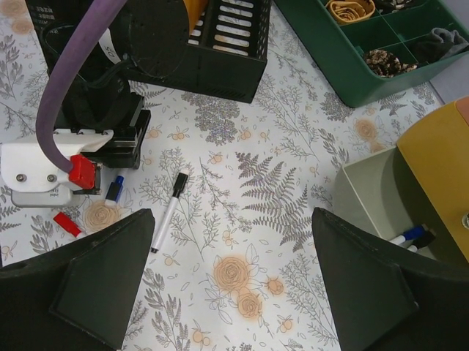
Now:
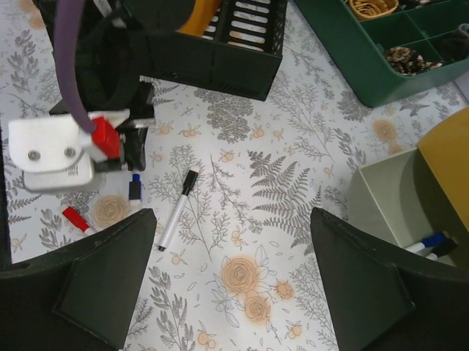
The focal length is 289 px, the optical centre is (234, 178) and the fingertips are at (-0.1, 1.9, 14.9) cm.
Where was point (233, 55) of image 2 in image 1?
[219, 59]
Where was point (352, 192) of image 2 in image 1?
[337, 190]
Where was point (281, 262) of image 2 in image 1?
[271, 260]
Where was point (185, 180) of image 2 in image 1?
[175, 183]
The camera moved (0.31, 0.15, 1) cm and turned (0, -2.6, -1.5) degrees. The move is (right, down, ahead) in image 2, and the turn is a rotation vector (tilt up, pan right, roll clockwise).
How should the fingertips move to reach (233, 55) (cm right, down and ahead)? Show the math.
Same point in image 1: (219, 59)
Lens distortion: small
With the camera's turn undone = (219, 59) rotated by (0, 2.6, 1.5) degrees = (235, 59)
Shift in y = 59 − 55 = 4 px, too small to triangulate
Depth ≈ 35.6 cm
Right of the camera ≈ -0.2 cm
Down from the camera ≈ -15.4 cm
From the fingertips = (right, down, depth) − fingertips = (-0.2, -15.4, 35.6) − (-0.1, 1.9, 14.9) = (-0.1, -17.3, 20.7) cm
Between the fingers? no
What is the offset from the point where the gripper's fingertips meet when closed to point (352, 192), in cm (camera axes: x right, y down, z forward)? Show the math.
Same point in image 1: (337, 190)
Lens distortion: small
With the camera's turn undone = (337, 190) rotated by (0, 2.6, 1.5) degrees = (352, 193)
Shift in y = 193 − 192 = 1 px, too small to triangulate
Depth ≈ 32.4 cm
Right of the camera = (x − centre x) × depth ÷ focal length = (352 − 234) × 32.4 ÷ 289 = 13.2 cm
Down from the camera = (y − centre y) × depth ÷ focal length = (192 − 178) × 32.4 ÷ 289 = 1.6 cm
From the fingertips = (right, down, depth) − fingertips = (13.2, 1.6, 32.4) − (-0.1, 1.9, 14.9) = (13.3, -0.3, 17.5) cm
Between the fingers? no
